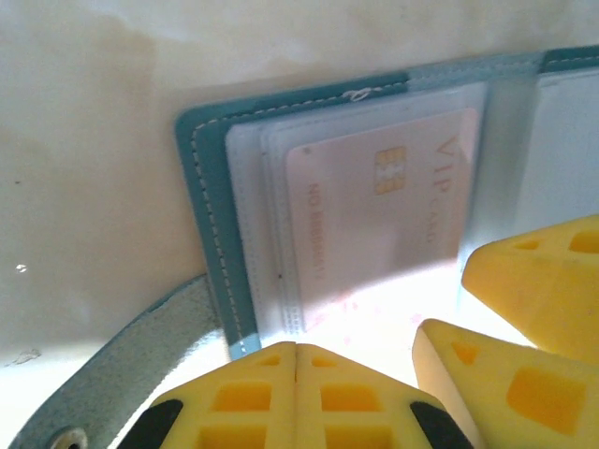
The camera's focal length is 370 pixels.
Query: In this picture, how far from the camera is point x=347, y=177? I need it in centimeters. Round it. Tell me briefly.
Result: Point x=347, y=177 sits 9 cm from the camera.
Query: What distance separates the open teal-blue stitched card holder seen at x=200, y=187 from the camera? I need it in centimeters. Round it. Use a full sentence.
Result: The camera is separated from the open teal-blue stitched card holder seen at x=200, y=187 by 8 cm.
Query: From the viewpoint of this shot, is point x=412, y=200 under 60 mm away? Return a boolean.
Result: False
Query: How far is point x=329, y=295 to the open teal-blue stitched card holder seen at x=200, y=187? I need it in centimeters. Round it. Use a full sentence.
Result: Point x=329, y=295 and the open teal-blue stitched card holder seen at x=200, y=187 sit about 4 cm from each other.
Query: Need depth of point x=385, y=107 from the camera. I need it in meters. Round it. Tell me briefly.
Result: In camera coordinates, point x=385, y=107 has a depth of 0.09 m.
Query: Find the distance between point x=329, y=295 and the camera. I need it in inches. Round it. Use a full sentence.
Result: In this image, the depth of point x=329, y=295 is roughly 4 in.
